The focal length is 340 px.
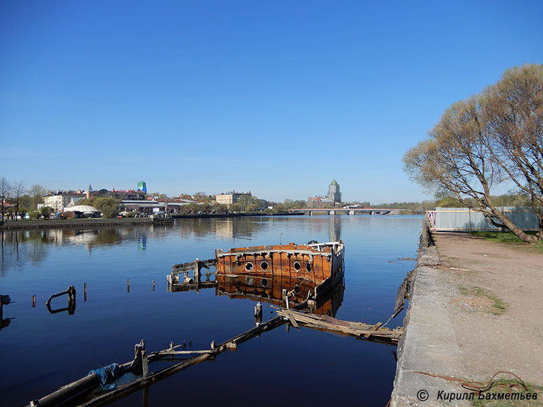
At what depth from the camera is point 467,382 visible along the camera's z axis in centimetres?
638

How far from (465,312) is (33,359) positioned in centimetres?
1586

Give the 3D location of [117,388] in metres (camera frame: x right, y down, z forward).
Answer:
(-4.47, 5.38, 10.02)

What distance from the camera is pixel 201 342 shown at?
14680 mm

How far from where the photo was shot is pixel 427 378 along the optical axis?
662cm

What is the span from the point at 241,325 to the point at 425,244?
20.1 metres

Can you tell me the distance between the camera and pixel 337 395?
1045cm

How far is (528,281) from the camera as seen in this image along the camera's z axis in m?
15.1

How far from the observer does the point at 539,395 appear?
5.93 meters

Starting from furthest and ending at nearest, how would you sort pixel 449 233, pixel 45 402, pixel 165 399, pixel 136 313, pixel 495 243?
pixel 449 233, pixel 495 243, pixel 136 313, pixel 165 399, pixel 45 402

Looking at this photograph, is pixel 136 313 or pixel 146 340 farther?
pixel 136 313

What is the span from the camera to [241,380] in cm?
1140

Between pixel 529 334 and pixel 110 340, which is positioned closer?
pixel 529 334

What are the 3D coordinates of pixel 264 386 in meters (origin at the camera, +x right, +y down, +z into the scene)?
(-0.23, 5.88, 11.08)

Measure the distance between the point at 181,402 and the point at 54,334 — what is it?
32.6 ft

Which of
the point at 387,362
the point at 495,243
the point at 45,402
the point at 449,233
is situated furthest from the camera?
the point at 449,233

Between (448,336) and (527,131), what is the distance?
26349 mm

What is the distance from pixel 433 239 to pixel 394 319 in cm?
2234

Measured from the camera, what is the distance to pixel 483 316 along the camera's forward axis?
33.9ft

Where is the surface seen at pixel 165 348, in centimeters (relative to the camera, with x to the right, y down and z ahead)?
(-432, 593, 1410)

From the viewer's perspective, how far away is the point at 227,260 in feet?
96.3

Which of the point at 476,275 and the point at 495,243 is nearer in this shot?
the point at 476,275

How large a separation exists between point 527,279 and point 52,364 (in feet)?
65.7
